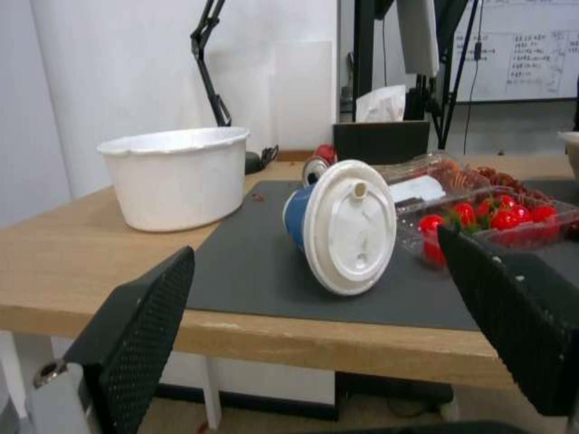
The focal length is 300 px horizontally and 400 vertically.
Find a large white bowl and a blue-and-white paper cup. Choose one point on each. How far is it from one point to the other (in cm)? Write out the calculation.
Large white bowl: at (175, 174), depth: about 37.9 cm
Blue-and-white paper cup: at (338, 226), depth: about 24.0 cm
Gap in the image plane: about 19.1 cm
Depth gap = 37.9 - 24.0 = 13.9 cm
Straight-line distance = sqrt(gap in the image plane^2 + depth gap^2) = sqrt(19.1^2 + 13.9^2) = 23.6 cm
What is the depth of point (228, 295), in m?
0.275
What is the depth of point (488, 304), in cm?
8.9
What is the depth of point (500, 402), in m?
1.138
